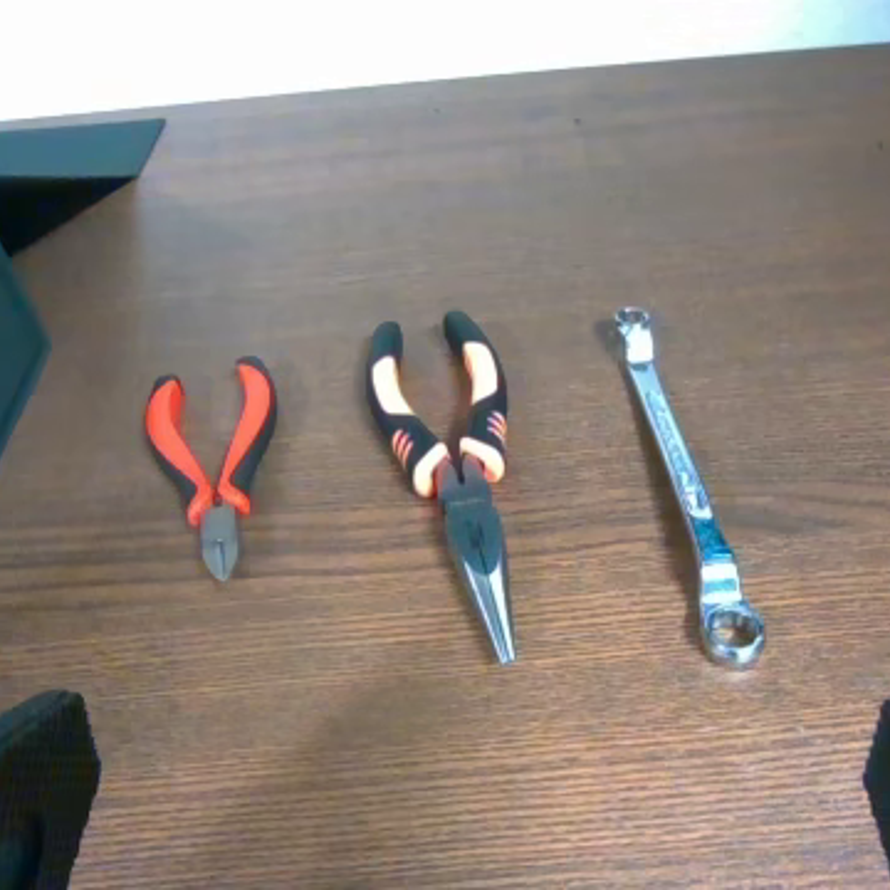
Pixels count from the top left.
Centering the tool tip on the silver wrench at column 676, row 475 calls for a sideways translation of 7.0 centimetres to the right.
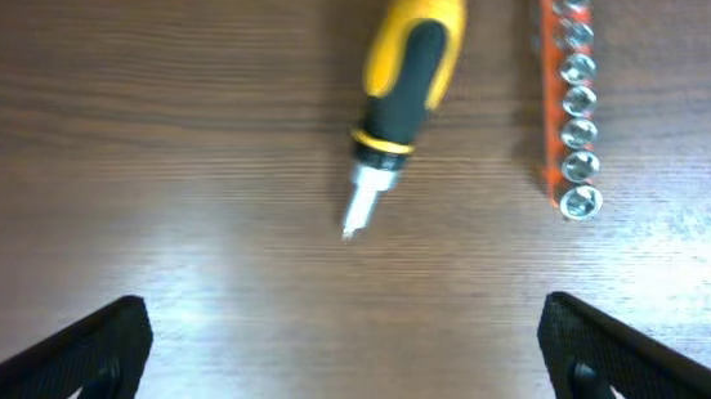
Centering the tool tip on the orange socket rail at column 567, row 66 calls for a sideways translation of 8.4 centimetres to the right.
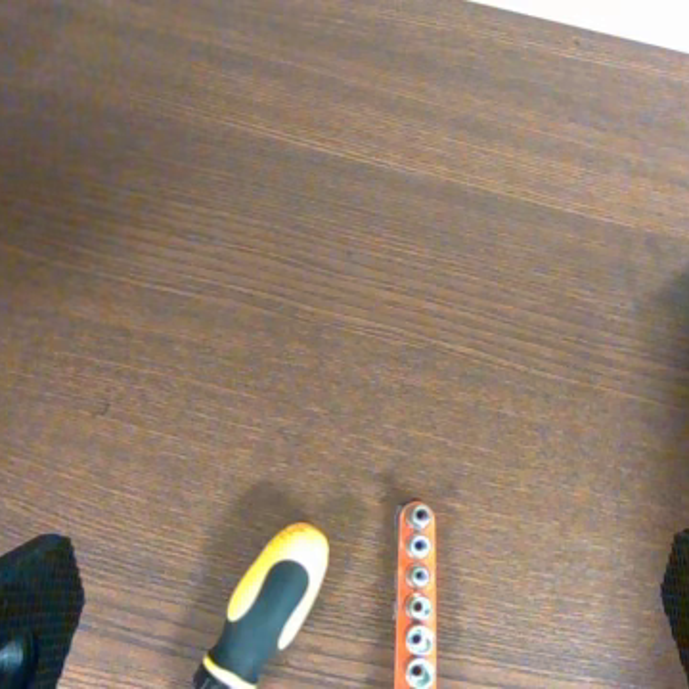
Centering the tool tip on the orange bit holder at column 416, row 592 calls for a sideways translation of 1.7 centimetres to the right.
